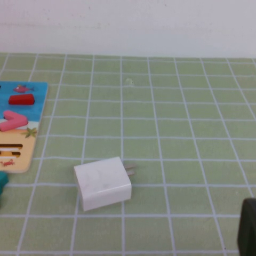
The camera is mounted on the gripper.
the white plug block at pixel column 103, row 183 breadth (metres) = 0.05
